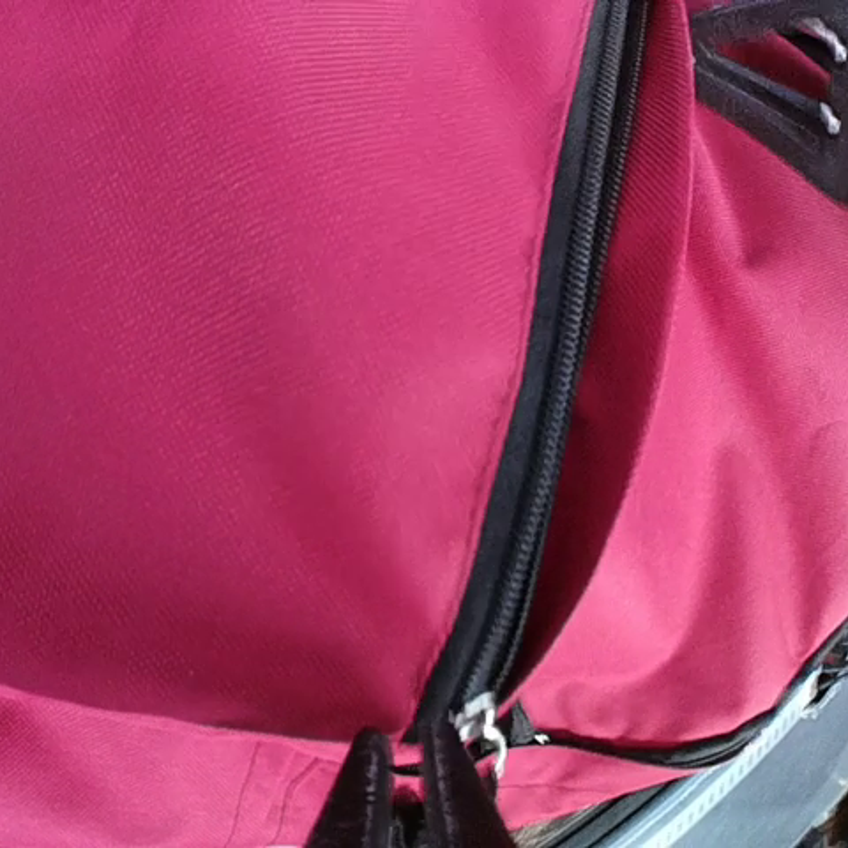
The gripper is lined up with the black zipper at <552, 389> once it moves 30 mm to the right and 44 mm up.
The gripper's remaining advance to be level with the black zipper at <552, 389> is 54 mm.
